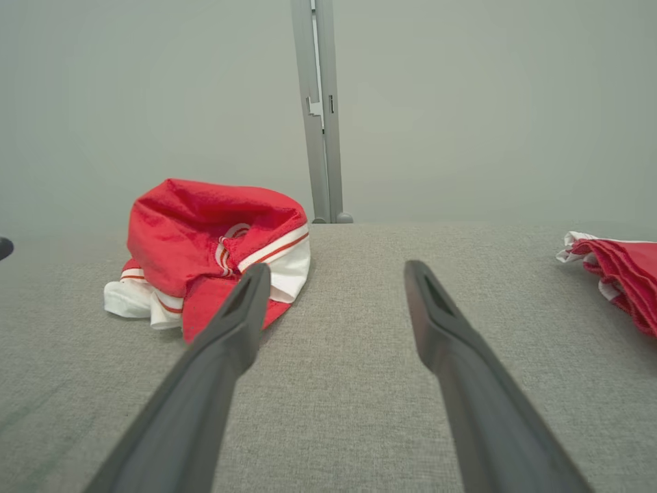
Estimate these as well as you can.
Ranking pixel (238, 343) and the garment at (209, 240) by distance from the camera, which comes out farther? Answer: garment at (209, 240)
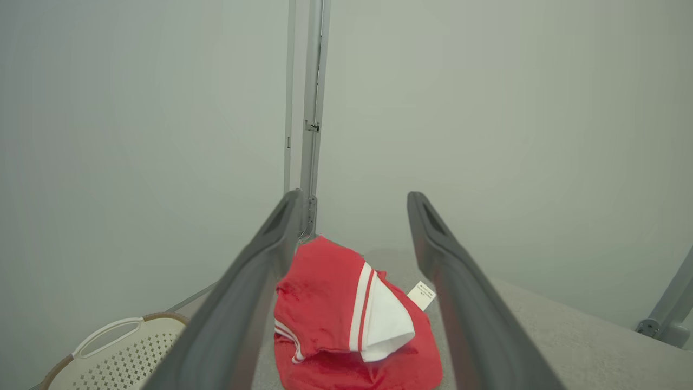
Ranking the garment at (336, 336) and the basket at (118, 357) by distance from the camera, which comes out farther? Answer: basket
